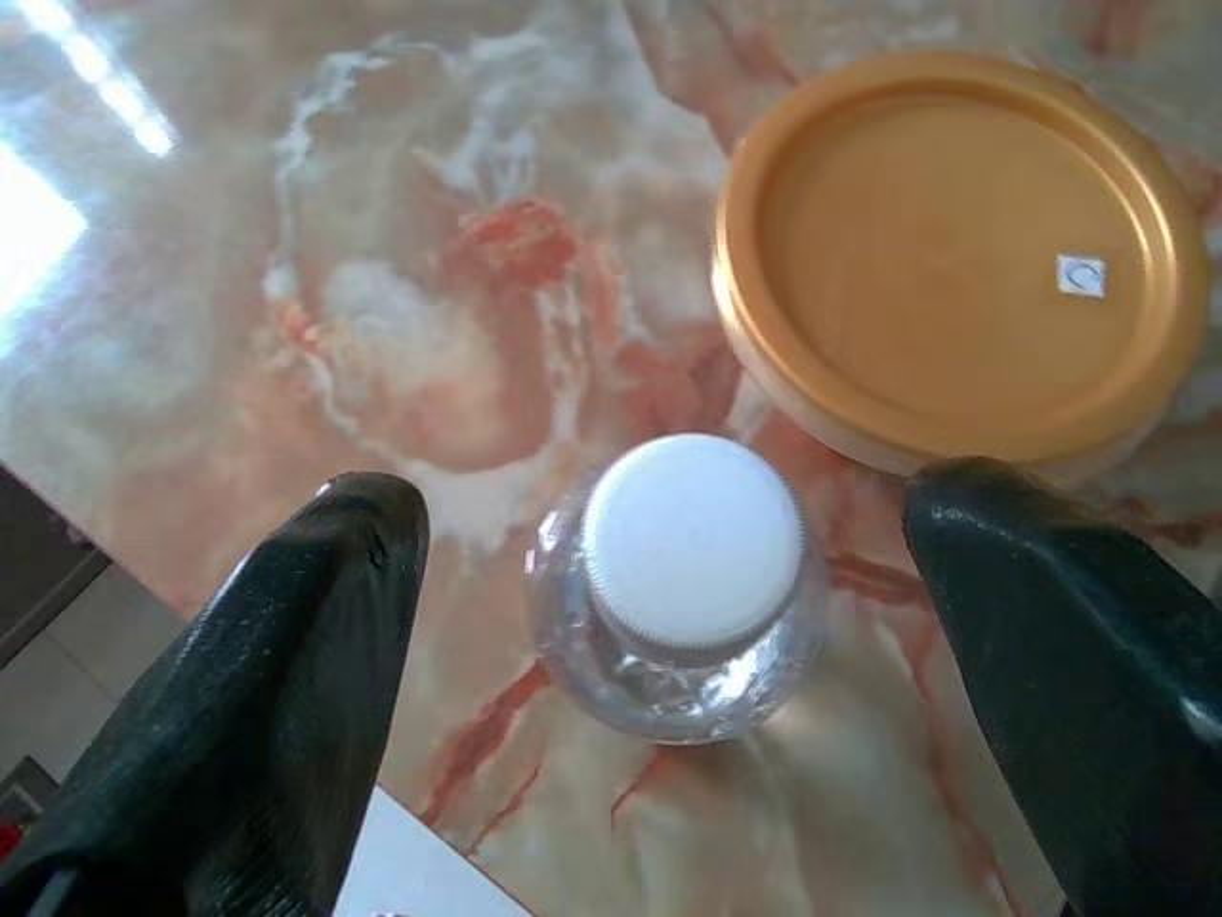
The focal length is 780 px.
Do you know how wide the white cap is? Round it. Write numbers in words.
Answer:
Three centimetres.
